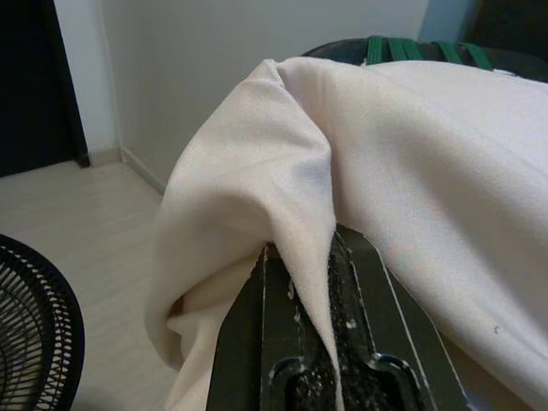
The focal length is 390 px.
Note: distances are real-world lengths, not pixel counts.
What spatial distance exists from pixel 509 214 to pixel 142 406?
3.159 feet

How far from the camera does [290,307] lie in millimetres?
66

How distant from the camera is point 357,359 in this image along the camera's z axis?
59 millimetres

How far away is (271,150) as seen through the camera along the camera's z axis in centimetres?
9.5

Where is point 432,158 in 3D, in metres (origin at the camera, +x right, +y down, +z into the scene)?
(0.035, -0.010, 0.084)

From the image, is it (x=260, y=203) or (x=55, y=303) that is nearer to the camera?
(x=260, y=203)

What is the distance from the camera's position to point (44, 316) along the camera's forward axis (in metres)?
0.471

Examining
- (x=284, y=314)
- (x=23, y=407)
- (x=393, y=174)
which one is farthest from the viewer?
(x=23, y=407)

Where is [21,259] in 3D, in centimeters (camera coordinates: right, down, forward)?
(-30.6, 6.5, 45.9)

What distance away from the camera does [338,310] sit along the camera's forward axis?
65 millimetres

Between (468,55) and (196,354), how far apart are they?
1.516 feet

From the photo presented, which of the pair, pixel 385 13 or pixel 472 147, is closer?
pixel 472 147

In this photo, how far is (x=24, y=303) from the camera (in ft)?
1.530

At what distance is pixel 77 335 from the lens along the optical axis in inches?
18.59

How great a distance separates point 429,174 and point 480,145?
0.039 ft

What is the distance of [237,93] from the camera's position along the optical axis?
0.110 meters

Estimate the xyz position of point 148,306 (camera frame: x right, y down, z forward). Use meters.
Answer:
(-0.040, 0.032, 0.122)

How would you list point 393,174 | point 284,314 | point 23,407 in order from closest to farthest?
point 284,314 → point 393,174 → point 23,407

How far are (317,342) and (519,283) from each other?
4.1 centimetres

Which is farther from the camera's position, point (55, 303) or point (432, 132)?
point (55, 303)

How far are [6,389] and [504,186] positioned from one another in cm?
56.0

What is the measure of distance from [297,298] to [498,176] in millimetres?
48

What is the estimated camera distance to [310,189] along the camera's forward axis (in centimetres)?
8.1
